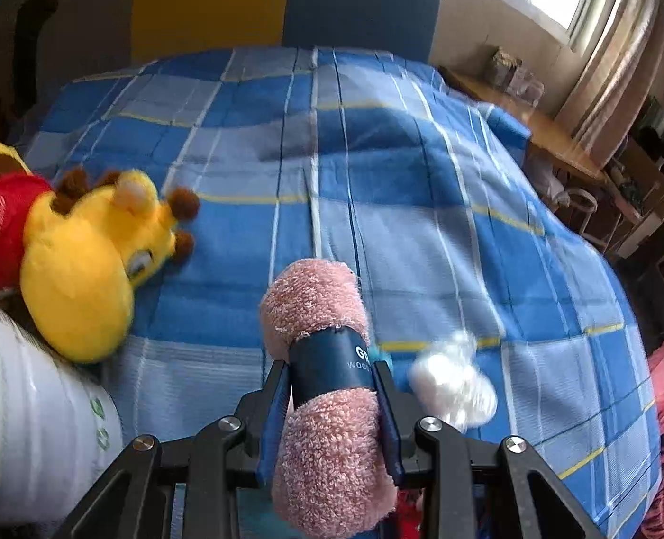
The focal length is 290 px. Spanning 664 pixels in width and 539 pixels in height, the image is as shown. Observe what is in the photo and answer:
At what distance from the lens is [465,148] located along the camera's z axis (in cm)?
35.1

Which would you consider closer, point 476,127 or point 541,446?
point 541,446

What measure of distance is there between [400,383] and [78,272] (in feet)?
0.757

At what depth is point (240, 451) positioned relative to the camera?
67 mm

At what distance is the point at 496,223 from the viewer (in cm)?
31.2

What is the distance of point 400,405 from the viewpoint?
9.0 cm

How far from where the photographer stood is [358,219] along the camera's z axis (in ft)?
0.956

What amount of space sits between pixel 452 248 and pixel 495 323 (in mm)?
90

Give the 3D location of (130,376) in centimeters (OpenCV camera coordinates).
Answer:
(-15.0, 7.7, 16.8)

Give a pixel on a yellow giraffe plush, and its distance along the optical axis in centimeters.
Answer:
(94, 264), 12.4 centimeters

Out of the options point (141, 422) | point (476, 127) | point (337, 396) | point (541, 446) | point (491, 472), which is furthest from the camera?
point (476, 127)

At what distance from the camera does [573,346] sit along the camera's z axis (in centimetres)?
25.6

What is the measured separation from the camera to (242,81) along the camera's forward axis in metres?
0.428

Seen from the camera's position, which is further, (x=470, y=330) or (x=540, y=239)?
(x=540, y=239)

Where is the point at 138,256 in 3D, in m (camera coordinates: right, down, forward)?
(-0.127, -0.011, 0.160)

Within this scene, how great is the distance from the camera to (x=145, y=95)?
0.347 m

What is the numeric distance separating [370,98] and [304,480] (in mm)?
424

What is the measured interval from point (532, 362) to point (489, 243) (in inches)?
5.46

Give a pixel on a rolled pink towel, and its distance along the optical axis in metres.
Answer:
(322, 372), 0.101 metres
